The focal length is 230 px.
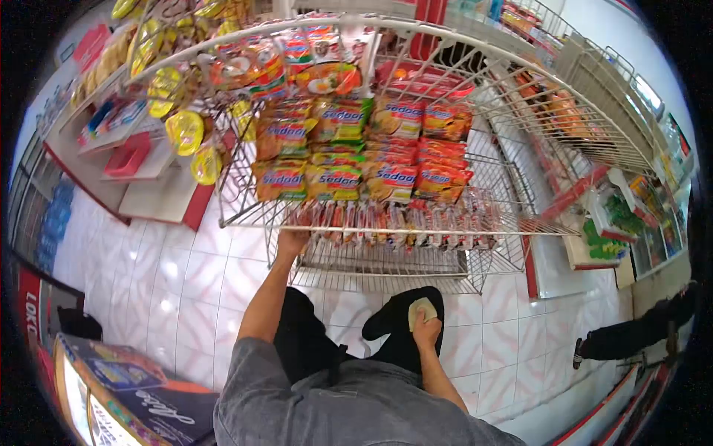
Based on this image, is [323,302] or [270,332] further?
[323,302]

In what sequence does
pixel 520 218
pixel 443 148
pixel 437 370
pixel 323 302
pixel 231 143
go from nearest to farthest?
pixel 231 143
pixel 437 370
pixel 443 148
pixel 520 218
pixel 323 302

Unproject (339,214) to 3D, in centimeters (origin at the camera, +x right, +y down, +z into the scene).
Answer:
(-6.0, -5.0, 80.2)

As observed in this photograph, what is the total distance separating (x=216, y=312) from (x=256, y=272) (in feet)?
1.080

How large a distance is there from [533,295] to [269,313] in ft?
4.913

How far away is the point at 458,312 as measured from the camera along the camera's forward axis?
3.425 ft

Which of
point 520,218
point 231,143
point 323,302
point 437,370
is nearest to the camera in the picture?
point 231,143

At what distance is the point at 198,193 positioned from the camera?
1097mm

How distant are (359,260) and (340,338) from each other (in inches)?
16.01

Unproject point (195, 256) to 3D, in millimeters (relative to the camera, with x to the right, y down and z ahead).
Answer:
(-936, 161, 1074)

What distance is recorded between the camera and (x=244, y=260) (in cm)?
114.8

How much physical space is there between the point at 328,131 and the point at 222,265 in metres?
1.010

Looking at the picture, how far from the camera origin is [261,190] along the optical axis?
51.1 cm

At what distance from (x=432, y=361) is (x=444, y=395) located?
10.4 cm

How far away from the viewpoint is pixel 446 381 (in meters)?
0.424

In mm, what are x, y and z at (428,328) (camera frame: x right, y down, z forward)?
(184, 259, 531)

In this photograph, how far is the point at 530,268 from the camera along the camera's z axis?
1.120 meters

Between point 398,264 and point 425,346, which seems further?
point 398,264

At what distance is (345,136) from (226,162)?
0.918 ft

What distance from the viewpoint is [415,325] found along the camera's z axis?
55.5cm

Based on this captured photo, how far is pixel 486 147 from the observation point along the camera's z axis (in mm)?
1273

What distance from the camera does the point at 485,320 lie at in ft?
3.460
